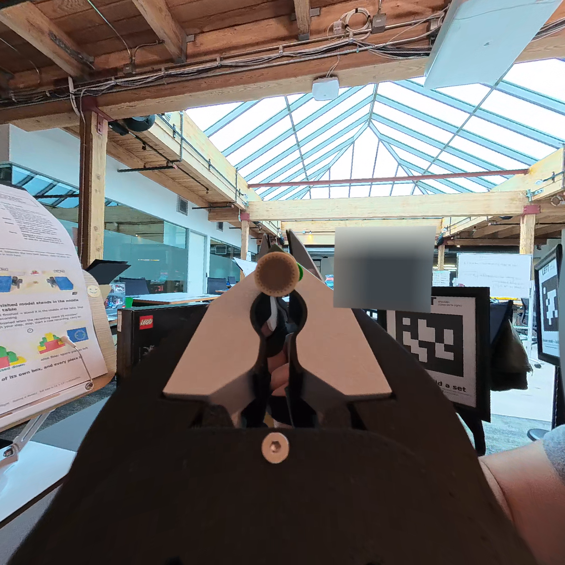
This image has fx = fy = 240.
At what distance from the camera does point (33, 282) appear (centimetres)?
38.1
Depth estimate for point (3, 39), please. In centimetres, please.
249.1
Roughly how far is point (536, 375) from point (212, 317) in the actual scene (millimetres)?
4207
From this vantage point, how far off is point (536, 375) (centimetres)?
280.0
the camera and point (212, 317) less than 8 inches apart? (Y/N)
Y
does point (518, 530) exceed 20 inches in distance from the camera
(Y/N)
N
